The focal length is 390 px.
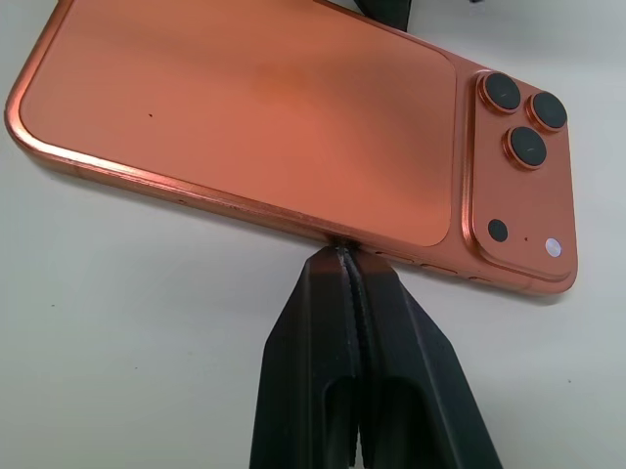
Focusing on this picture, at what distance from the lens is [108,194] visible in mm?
89

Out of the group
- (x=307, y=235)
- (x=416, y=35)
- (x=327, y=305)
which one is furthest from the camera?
(x=416, y=35)

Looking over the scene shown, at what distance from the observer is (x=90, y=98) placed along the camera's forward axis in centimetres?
8.6

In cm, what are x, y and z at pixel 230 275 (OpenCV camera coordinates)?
(-1.8, 1.0, 9.2)

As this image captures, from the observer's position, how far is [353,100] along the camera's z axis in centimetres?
10.5

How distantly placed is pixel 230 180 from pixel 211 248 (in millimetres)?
17

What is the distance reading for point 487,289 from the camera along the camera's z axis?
0.111 metres

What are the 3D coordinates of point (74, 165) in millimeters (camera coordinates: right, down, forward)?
(-51, -15, 84)

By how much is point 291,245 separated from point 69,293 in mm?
51

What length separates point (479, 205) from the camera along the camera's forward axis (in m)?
0.105

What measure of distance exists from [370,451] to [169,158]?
7.2 centimetres

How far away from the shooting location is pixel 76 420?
0.077 m

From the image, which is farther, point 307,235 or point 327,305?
point 307,235

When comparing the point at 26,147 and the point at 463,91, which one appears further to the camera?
the point at 463,91

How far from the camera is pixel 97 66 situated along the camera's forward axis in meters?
0.089

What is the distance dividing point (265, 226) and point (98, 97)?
0.158 ft

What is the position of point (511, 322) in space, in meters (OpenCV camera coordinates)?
(0.058, 0.025, 0.109)

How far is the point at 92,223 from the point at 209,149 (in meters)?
0.031

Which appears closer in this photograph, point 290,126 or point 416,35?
point 290,126

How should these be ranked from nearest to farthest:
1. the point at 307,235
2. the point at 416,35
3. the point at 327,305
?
the point at 327,305 < the point at 307,235 < the point at 416,35

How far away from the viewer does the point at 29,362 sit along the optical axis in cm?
7.8

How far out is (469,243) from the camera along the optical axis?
0.336ft

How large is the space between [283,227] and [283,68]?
4.3 cm
